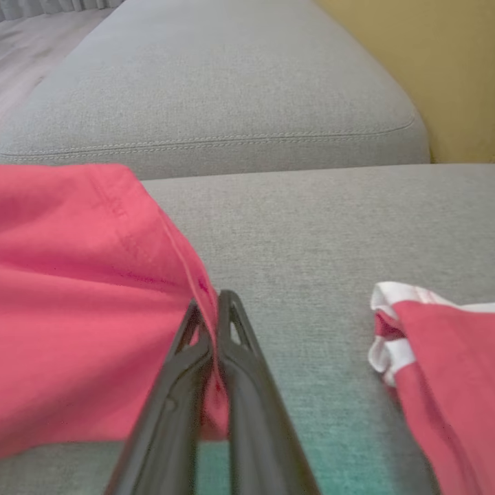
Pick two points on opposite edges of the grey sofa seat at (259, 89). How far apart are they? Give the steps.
Physical size ≈ 49.0 cm
Edge pixels: (35, 89), (401, 89)
Size in the image = 401 - 35 = 366 px
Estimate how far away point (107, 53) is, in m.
0.52
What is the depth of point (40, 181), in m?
0.16
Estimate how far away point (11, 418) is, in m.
0.11
